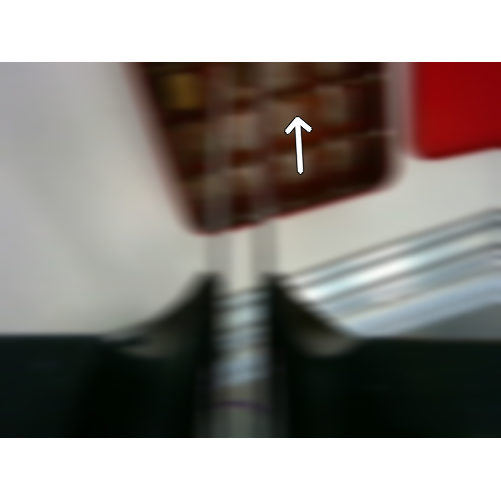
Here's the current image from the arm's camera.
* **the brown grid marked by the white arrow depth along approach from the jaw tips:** 18.7 centimeters
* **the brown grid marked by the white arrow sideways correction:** 4.9 centimeters to the right
